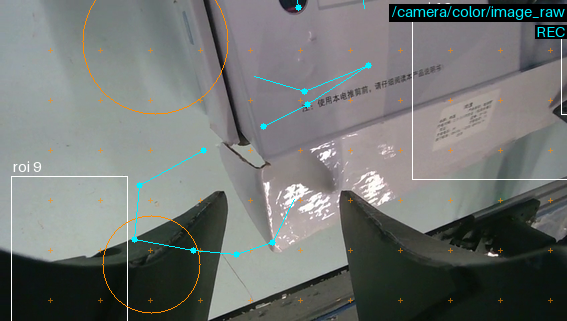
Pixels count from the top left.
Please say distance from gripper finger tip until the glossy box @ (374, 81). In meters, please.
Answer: ~0.073 m
